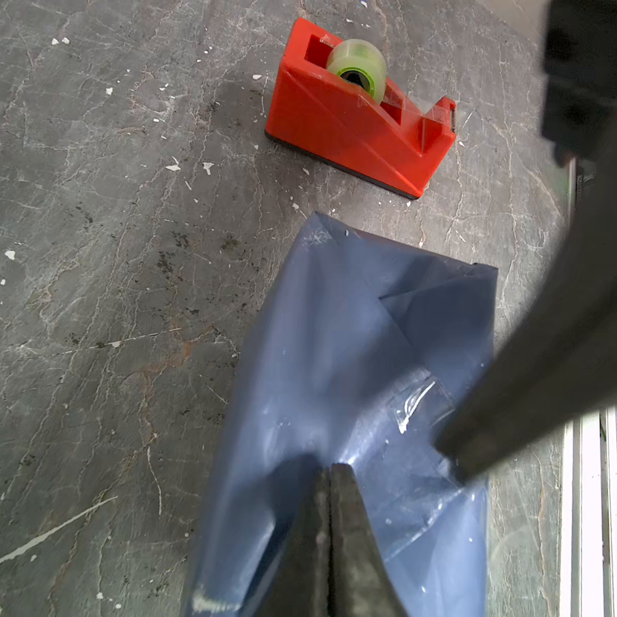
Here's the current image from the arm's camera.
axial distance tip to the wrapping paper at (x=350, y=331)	2.5cm
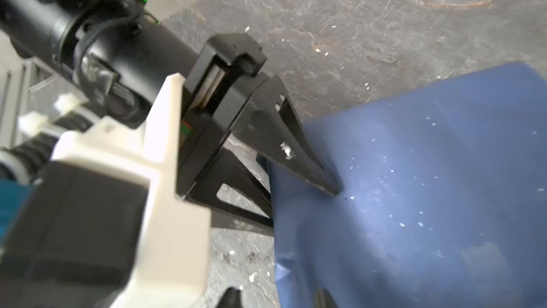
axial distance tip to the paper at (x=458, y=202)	5.6cm
